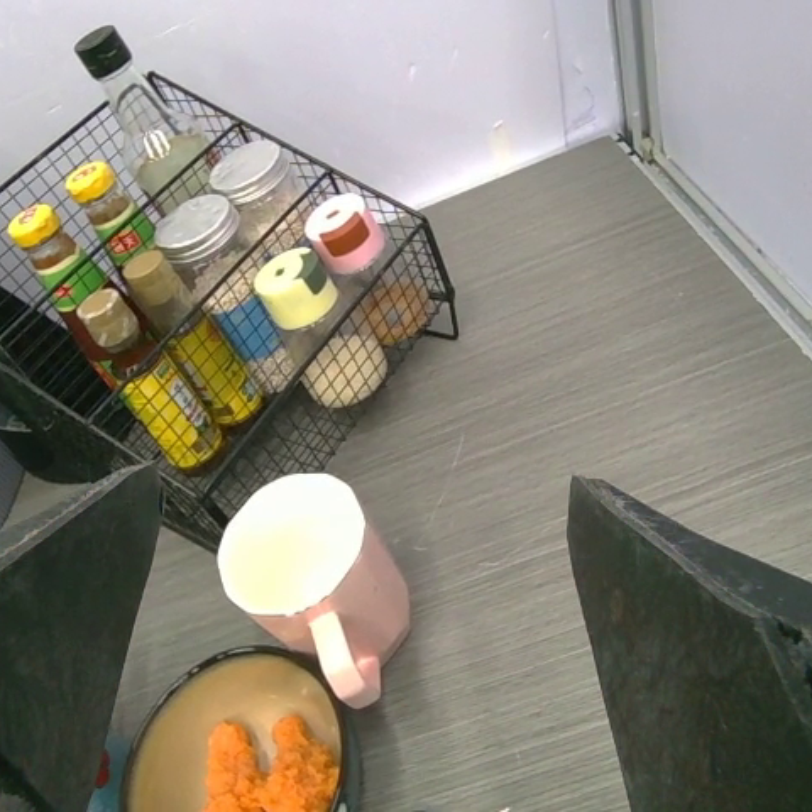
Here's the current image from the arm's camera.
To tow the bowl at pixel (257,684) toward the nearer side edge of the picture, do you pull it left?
Yes.
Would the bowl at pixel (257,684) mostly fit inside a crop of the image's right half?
No.
